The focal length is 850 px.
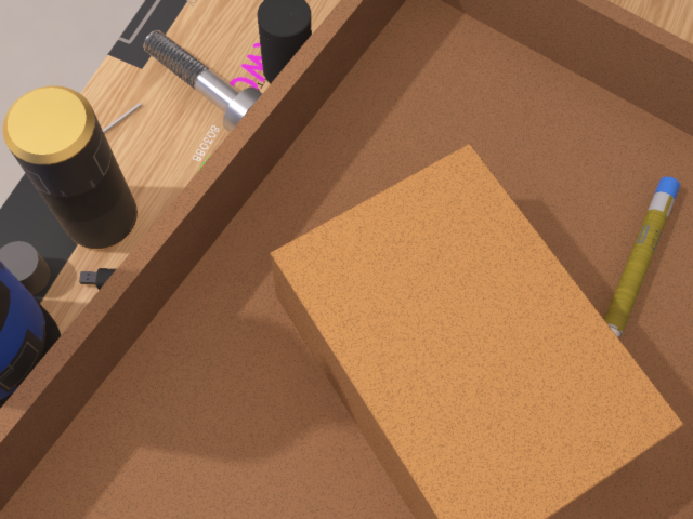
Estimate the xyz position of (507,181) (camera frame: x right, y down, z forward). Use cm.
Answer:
(12.0, -5.9, 63.4)

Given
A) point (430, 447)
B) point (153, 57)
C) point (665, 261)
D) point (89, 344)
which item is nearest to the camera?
point (430, 447)

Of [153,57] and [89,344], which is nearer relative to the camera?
[89,344]

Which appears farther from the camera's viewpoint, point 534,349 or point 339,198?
point 339,198

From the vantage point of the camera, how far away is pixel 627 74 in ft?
2.099

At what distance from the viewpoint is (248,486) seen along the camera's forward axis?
0.545 metres

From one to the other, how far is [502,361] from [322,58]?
25.0cm

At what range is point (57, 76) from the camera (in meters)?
1.696

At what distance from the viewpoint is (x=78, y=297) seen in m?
0.592

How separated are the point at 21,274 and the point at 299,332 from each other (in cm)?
19.1

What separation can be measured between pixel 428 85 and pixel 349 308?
0.236 m

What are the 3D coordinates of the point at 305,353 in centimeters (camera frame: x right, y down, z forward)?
(-2.8, 6.4, 57.9)

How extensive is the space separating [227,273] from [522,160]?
0.776ft

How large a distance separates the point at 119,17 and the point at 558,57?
130.3 centimetres

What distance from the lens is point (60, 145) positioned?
1.595 ft

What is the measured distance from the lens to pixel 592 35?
0.628 metres

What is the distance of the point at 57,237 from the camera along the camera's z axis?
0.609m

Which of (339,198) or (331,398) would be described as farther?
(339,198)

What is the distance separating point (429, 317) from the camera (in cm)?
50.7

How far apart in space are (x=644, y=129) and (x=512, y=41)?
0.125m

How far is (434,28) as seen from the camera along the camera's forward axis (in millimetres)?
685

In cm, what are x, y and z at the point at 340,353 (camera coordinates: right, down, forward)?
(-0.3, 5.5, 49.7)

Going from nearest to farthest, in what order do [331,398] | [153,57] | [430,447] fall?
[430,447] → [331,398] → [153,57]
